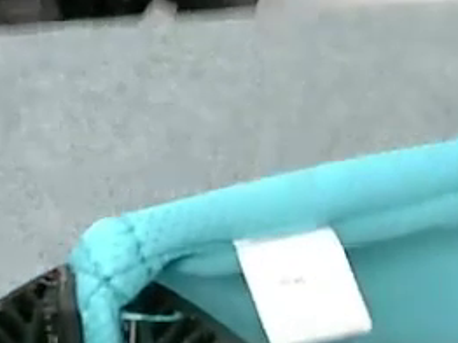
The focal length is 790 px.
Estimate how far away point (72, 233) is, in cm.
50.7
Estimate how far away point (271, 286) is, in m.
0.127
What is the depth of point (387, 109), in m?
0.597
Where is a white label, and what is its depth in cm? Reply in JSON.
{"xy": [301, 289], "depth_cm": 12.8}
